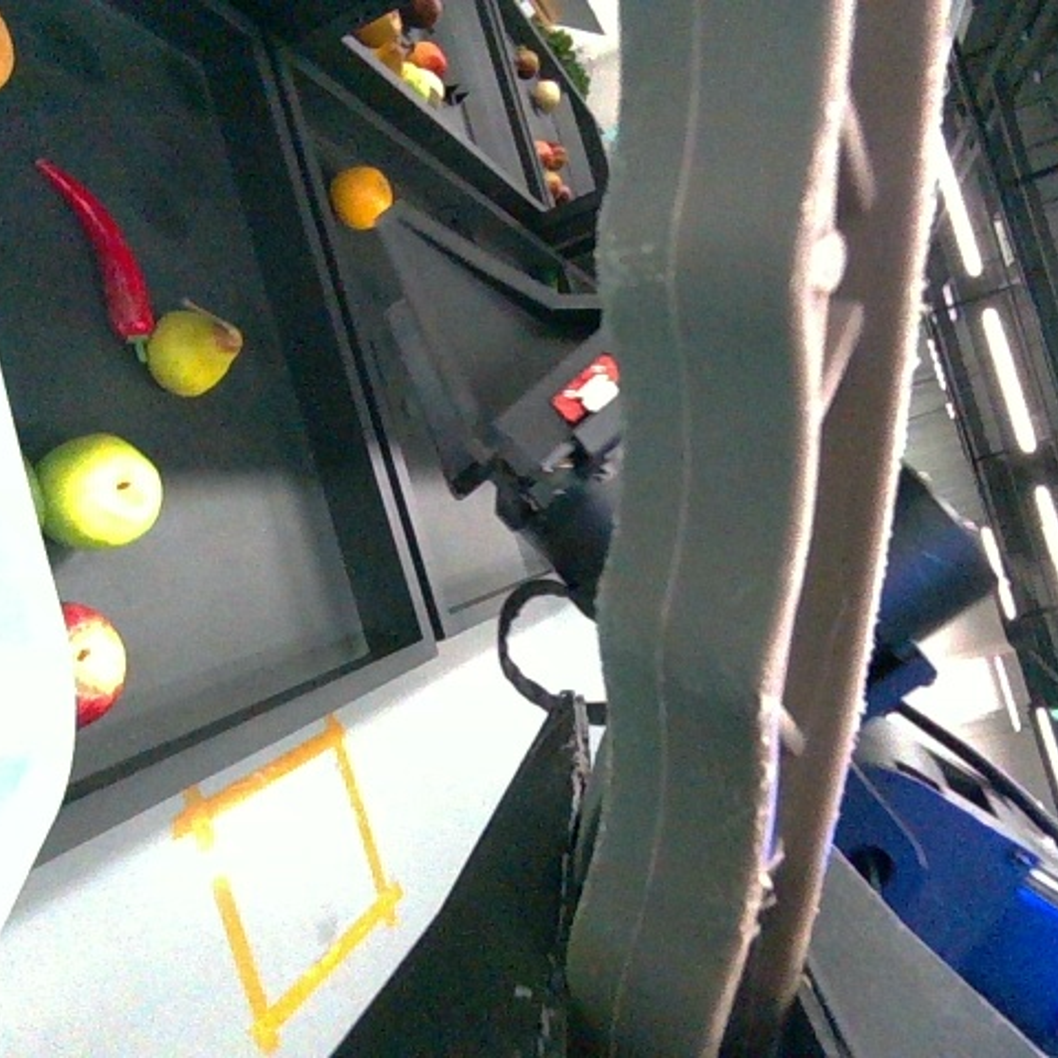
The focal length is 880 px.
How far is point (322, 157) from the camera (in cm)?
111.3
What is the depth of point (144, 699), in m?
0.638
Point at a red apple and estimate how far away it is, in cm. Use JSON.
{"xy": [95, 644], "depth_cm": 52.5}
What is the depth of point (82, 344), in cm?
65.5
